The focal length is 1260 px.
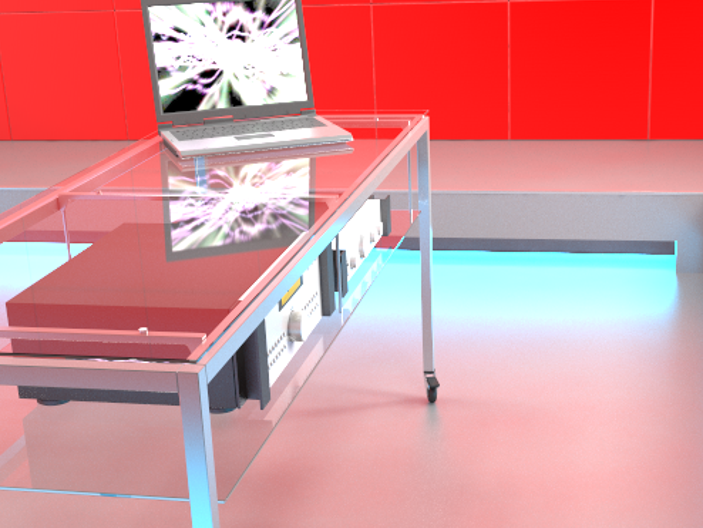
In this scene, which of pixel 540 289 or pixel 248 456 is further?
pixel 540 289

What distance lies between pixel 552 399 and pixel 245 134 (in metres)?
1.00

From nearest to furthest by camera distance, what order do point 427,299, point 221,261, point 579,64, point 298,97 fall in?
1. point 221,261
2. point 298,97
3. point 427,299
4. point 579,64

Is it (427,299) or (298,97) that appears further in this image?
(427,299)

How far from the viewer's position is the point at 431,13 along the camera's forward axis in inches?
181

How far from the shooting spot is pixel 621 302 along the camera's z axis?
362cm

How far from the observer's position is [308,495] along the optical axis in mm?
2547

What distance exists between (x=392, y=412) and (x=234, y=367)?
126 cm

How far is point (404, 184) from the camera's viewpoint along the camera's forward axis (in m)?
4.07

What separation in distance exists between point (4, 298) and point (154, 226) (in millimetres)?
359

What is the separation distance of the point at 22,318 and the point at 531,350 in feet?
6.41

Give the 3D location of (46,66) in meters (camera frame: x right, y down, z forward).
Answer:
(-1.19, -0.77, 4.99)

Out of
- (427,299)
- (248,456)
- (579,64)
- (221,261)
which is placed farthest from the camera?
(579,64)

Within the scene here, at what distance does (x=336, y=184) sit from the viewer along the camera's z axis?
2154 millimetres

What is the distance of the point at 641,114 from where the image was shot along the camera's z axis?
14.9 ft

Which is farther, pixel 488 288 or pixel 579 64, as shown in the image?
pixel 579 64

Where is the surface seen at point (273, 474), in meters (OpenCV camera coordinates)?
(-0.16, 0.45, 2.65)

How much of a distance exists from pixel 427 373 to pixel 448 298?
0.78m

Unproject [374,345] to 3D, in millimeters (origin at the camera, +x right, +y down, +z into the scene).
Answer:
(63, 218, 3377)

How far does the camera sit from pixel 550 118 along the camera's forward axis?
182 inches

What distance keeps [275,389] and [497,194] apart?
2.19m

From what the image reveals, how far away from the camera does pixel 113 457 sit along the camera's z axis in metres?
1.64

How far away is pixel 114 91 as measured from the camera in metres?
4.96
